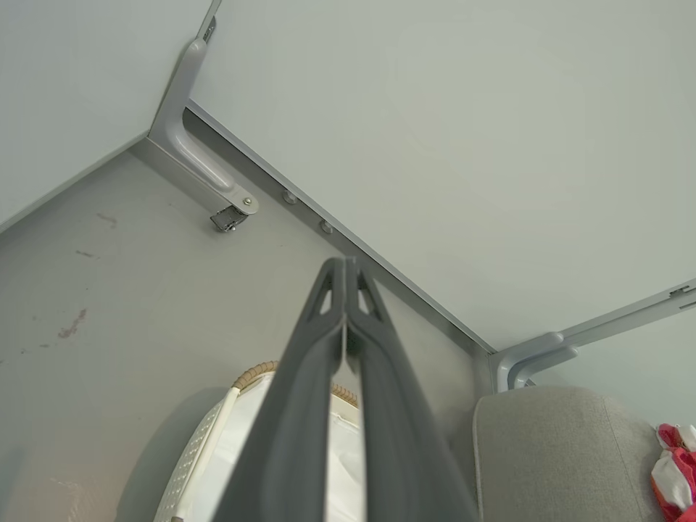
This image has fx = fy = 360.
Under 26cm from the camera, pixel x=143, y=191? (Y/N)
N

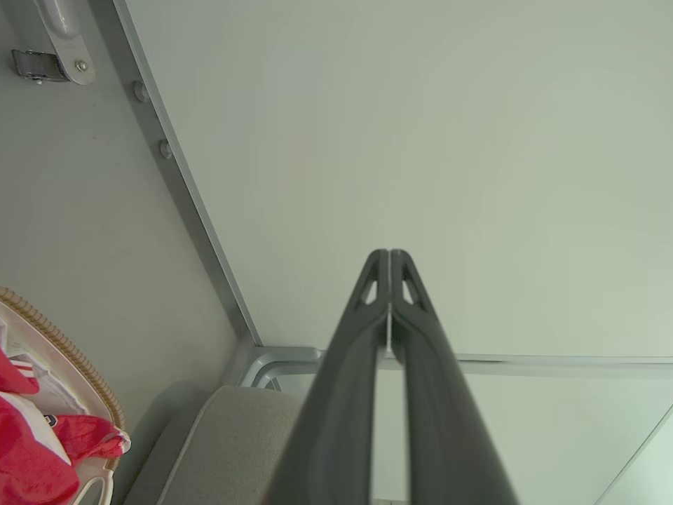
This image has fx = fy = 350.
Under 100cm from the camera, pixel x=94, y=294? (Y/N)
Y

